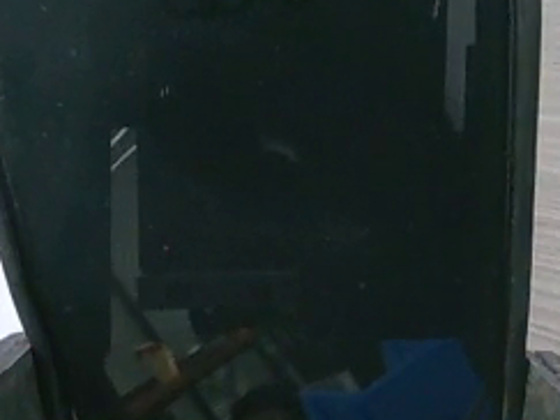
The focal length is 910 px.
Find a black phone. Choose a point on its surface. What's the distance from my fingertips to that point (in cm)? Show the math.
Where the fingertips would meet: pixel (281, 373), depth ≈ 14.9 cm
Black phone: pixel (252, 109), depth ≈ 11.7 cm
Ahead = object depth - fingertip depth = 11.7 - 14.9 = -3.2 cm
Right of the fingertips ≈ -0.3 cm
Down from the fingertips ≈ -3.8 cm
Distance = √(ahead² + right² + down²) = √((-3.2)² + (-0.3)² + (-3.8)²) = 5.0 cm
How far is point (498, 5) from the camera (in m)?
0.110
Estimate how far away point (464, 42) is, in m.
0.112
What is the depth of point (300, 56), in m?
0.113
